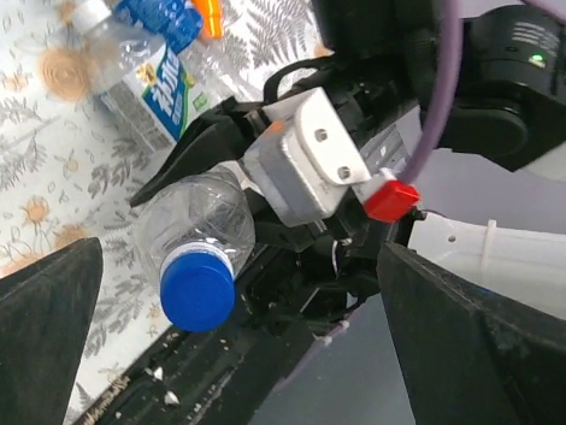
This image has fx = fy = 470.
- If you crop this photo a little at a time from the top edge, which of the labelled bottle seen at (140, 77) or the blue cap seen at (196, 282) gets cut off first?
- The labelled bottle.
- A rope from the camera is just long enough to reach the blue cap seen at (196, 282). Would it reach the labelled bottle seen at (140, 77) too?
- No.
- Would a small pan to the right move the blue cap seen at (196, 282) closer to the edge of the picture?
- Yes.
